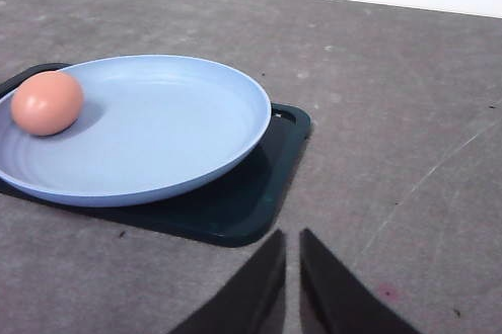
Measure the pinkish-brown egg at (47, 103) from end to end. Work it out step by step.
Actual size ≈ 4.9 cm
Edges: (47, 72), (47, 136)
Size in the image = 136 - 72 = 64 px
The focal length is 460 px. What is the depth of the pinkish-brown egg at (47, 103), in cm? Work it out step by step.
Depth = focal length × actual size / size in the image = 460 × 4.9 / 64 = 35.2 cm
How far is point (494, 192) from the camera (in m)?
0.334
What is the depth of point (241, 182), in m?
0.317
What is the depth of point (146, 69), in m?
0.412
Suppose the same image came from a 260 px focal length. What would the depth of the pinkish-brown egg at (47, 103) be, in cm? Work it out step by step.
Depth = focal length × actual size / size in the image = 260 × 4.9 / 64 = 19.9 cm
